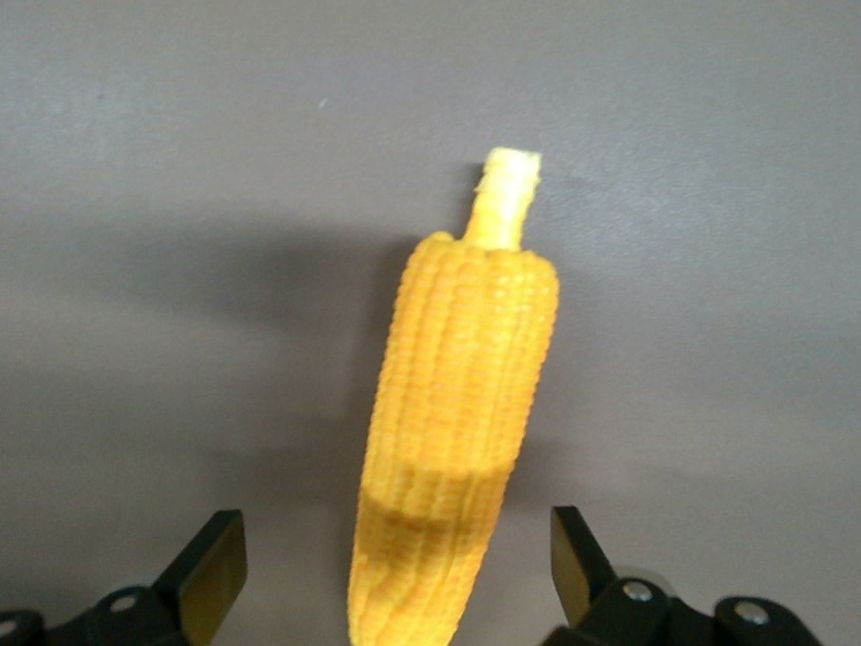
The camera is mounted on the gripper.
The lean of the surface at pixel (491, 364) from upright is 80 degrees.
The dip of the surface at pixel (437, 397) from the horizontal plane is 13 degrees.
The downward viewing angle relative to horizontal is 80 degrees.
